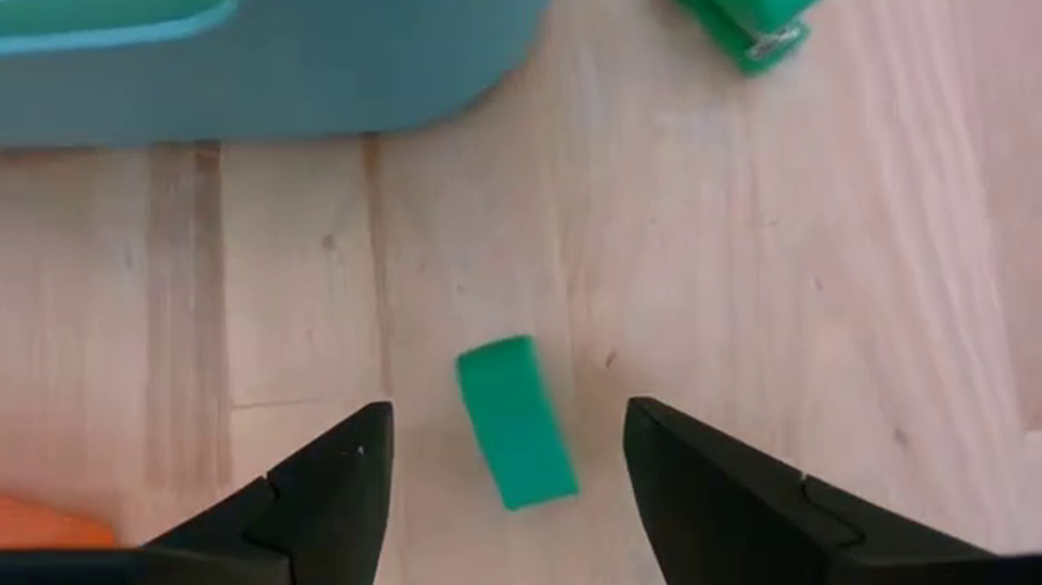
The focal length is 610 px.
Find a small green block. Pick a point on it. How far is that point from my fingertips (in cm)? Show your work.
Where the fingertips would meet: at (508, 423), depth ≈ 10.9 cm
Small green block: at (517, 425), depth ≈ 13.1 cm
Forward = object depth - fingertip depth = 13.1 - 10.9 = 2.2 cm
Right of the fingertips ≈ 0.4 cm
Down from the fingertips ≈ 0.4 cm
Total distance = √(forward² + right² + down²) = √(2.2² + 0.4² + 0.4²) = 2.3 cm
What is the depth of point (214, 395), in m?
0.17
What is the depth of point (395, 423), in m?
0.16
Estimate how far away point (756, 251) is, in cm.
14.3
